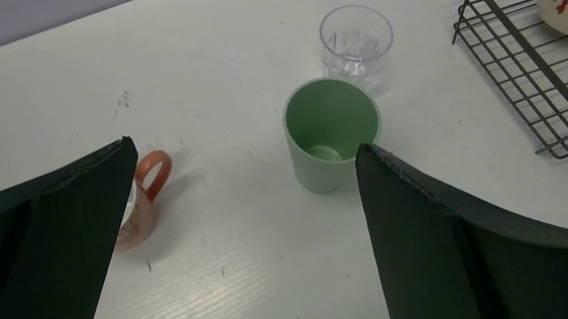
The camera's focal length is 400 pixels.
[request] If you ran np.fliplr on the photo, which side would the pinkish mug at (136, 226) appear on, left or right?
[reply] right
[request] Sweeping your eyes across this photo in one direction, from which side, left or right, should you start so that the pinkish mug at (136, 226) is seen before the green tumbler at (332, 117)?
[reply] left
